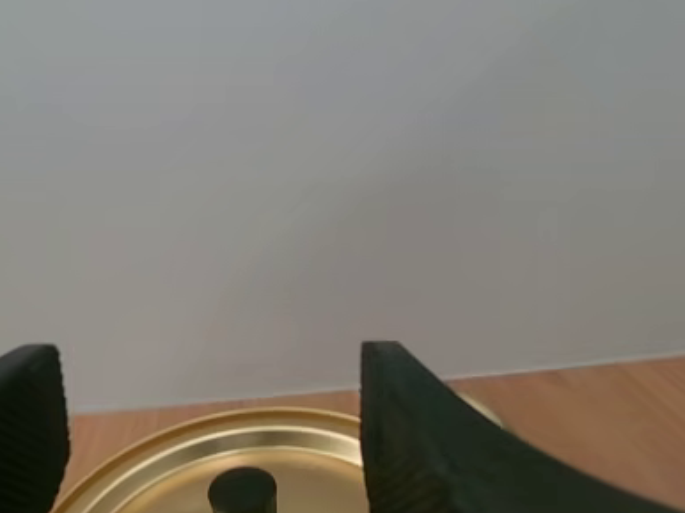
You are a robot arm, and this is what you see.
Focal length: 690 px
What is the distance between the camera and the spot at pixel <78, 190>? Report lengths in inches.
15 in
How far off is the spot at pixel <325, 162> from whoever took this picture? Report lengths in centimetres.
40 cm
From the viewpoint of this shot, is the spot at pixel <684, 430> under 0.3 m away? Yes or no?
no
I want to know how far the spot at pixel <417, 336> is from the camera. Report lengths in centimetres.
46 cm
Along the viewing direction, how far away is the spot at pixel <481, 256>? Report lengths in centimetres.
44 cm
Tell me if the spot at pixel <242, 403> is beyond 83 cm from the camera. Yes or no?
no
